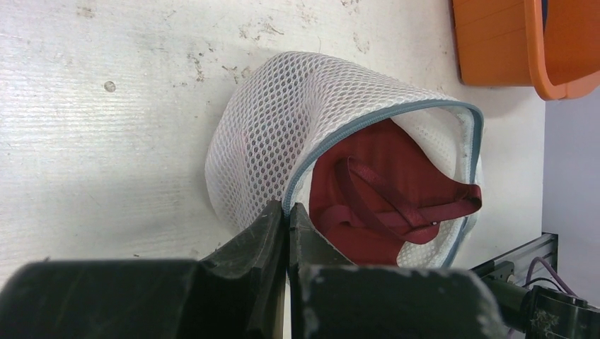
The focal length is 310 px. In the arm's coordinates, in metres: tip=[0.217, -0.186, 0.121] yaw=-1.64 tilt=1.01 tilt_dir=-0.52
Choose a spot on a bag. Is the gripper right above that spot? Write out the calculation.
Bag: pixel (353, 144)
Where the gripper would land: (211, 192)
Offset right in the picture ≈ 0.075 m
Offset up in the picture ≈ 0.036 m
Picture right, in the arm's axes = (cos(yaw), sin(yaw)) = (cos(-1.64), sin(-1.64)) = (-0.069, -0.998)
Picture up, in the arm's axes = (-sin(yaw), cos(yaw)) = (0.998, -0.069)
Move = offset right * picture right + offset up * picture up = 0.075 * (-0.069, -0.998) + 0.036 * (0.998, -0.069) = (0.031, -0.077) m
New position = tip + move = (0.217, -0.186) + (0.031, -0.077) = (0.248, -0.263) m
Distance to move = sqrt(0.031^2 + (-0.077)^2) = 0.083 m
Lined up (within 0.02 m)? 0.083 >= 0.02, so no
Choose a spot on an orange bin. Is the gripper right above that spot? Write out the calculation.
Orange bin: pixel (515, 53)
Where the gripper would land: (211, 192)
Offset right in the picture ≈ 0.313 m
Offset up in the picture ≈ 0.150 m
Picture right, in the arm's axes = (cos(yaw), sin(yaw)) = (cos(-1.64), sin(-1.64)) = (-0.069, -0.998)
Picture up, in the arm's axes = (-sin(yaw), cos(yaw)) = (0.998, -0.069)
Move = offset right * picture right + offset up * picture up = 0.313 * (-0.069, -0.998) + 0.150 * (0.998, -0.069) = (0.128, -0.323) m
New position = tip + move = (0.217, -0.186) + (0.128, -0.323) = (0.345, -0.509) m
Distance to move = sqrt(0.128^2 + (-0.323)^2) = 0.347 m
Lined up (within 0.02 m)? 0.347 >= 0.02, so no
